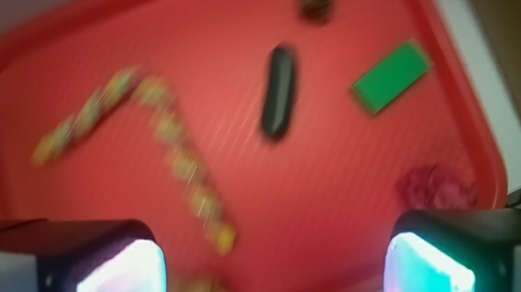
> From the image, estimate how long the green block really is. Report lengths in m. Reply in plain English.
I'd say 0.068 m.
